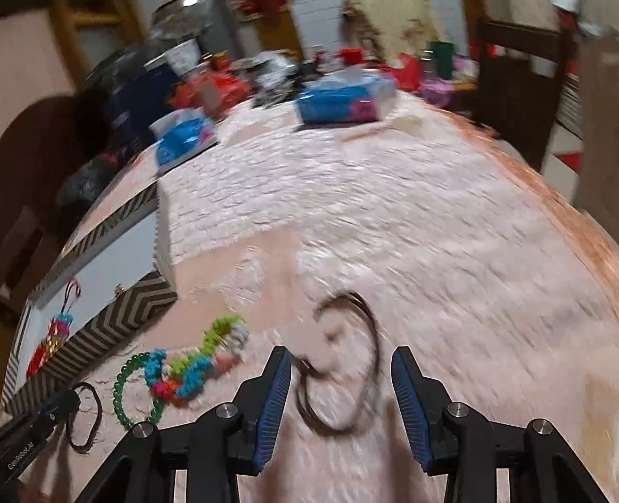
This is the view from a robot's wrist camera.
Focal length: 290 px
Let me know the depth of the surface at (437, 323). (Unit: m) Roughly 0.145 metres.
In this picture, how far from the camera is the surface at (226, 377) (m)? Roughly 0.161 metres.
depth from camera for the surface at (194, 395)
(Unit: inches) Roughly 6.2 inches.
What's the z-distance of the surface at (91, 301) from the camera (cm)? Roughly 28.2 centimetres.
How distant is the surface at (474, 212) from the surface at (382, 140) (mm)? Roughly 165 millimetres.
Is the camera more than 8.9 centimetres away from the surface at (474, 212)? Yep.
